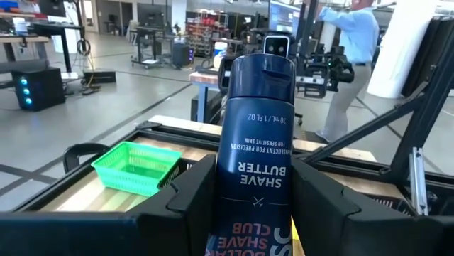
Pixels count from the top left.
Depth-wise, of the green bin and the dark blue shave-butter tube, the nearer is the dark blue shave-butter tube.
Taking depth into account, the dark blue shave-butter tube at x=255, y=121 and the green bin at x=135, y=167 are 532 millimetres apart.
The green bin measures 161 millimetres across.
